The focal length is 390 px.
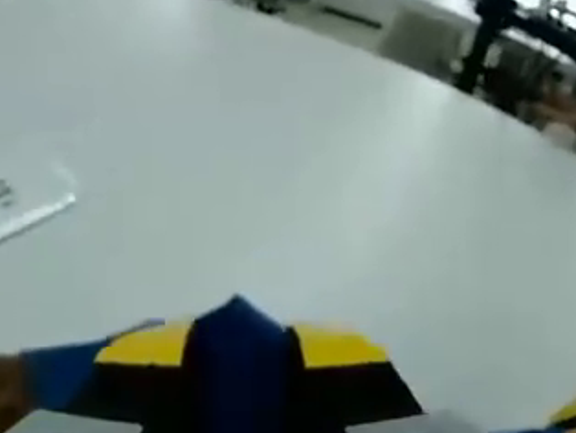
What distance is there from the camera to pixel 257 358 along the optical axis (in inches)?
5.22

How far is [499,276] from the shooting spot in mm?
211

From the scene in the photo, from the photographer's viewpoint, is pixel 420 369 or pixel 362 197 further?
pixel 362 197

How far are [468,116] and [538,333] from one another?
0.293m

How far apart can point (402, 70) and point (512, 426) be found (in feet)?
1.475

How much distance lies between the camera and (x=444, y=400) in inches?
5.70

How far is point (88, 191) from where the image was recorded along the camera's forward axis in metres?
0.191

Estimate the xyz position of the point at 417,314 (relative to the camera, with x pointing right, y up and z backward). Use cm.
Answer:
(6.3, -4.9, -17.9)

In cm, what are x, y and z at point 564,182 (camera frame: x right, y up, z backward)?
(29.2, 2.3, -33.4)

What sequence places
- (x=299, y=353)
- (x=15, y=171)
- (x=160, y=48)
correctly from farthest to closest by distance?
1. (x=160, y=48)
2. (x=15, y=171)
3. (x=299, y=353)

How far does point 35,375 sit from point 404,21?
2025 millimetres

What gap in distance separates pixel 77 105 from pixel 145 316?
0.189 m

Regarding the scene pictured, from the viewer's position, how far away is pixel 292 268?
186 mm

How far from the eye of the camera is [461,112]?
1.333ft

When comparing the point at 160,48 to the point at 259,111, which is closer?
the point at 259,111

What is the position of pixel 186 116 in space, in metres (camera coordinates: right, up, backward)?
(-0.074, 0.073, -0.272)

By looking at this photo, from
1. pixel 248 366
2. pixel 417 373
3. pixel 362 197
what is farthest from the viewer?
pixel 362 197

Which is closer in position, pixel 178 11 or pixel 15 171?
pixel 15 171

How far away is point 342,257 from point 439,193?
0.110 m

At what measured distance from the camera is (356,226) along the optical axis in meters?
0.220

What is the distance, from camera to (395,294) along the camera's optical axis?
18.7cm

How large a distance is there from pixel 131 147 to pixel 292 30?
0.385 metres

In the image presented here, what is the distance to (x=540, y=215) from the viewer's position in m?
0.273
